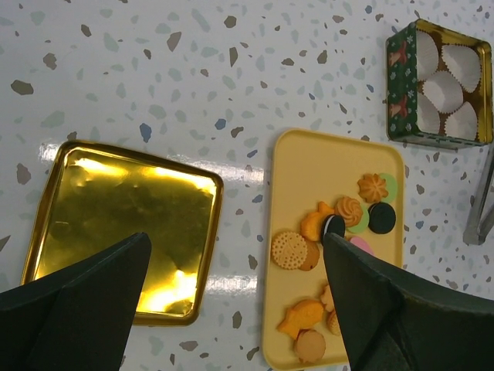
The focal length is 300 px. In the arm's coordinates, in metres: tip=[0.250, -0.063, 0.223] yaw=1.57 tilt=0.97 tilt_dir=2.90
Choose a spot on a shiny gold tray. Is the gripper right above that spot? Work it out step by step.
Shiny gold tray: at (106, 193)
Going straight down, the gripper lands at: (180, 224)
Error right in the image ≈ -0.078 m
Error up in the image ≈ 0.032 m
Image right, in the arm's axes = (cos(yaw), sin(yaw)) = (cos(1.57), sin(1.57)) = (0.001, 1.000)
Image up, in the arm's axes = (-sin(yaw), cos(yaw)) = (-1.000, 0.001)
Move = error right * image right + error up * image up = -0.078 * (0.001, 1.000) + 0.032 * (-1.000, 0.001) = (-0.032, -0.078) m
New position = tip + move = (0.250, -0.063) + (-0.032, -0.078) = (0.218, -0.141) m
Distance to move = sqrt((-0.032)^2 + (-0.078)^2) = 0.084 m
Lined up (within 0.02 m)? 0.084 >= 0.02, so no
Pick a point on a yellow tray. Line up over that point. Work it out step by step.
Yellow tray: at (318, 168)
Going straight down, the gripper lands at: (180, 224)
Error right in the image ≈ 0.184 m
Error up in the image ≈ 0.075 m
Image right, in the arm's axes = (cos(yaw), sin(yaw)) = (cos(1.57), sin(1.57)) = (0.001, 1.000)
Image up, in the arm's axes = (-sin(yaw), cos(yaw)) = (-1.000, 0.001)
Move = error right * image right + error up * image up = 0.184 * (0.001, 1.000) + 0.075 * (-1.000, 0.001) = (-0.075, 0.184) m
New position = tip + move = (0.250, -0.063) + (-0.075, 0.184) = (0.175, 0.121) m
Distance to move = sqrt((-0.075)^2 + 0.184^2) = 0.199 m
Lined up to begin with (within 0.02 m)? 0.199 >= 0.02, so no
